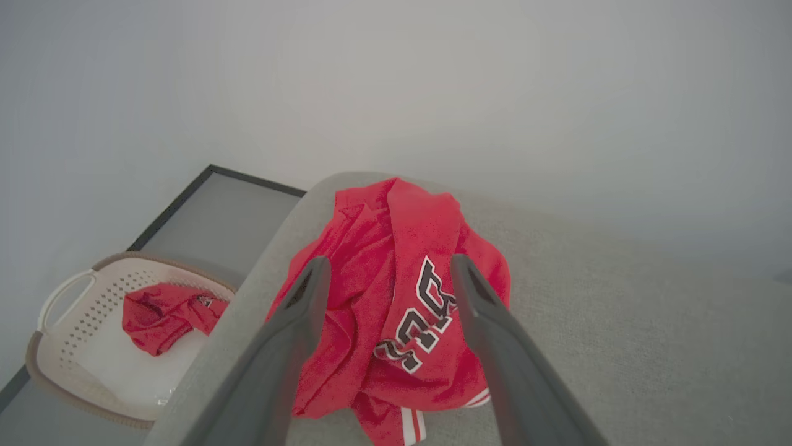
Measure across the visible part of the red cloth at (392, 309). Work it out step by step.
Physical size ≈ 17.7 cm
Edge pixels: (359, 421), (427, 192)
Size in the image = sqrt((427 - 359)^2 + (421 - 192)^2) = 239 px
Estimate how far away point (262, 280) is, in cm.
29.8
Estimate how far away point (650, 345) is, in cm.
26.6
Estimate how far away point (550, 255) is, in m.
0.324
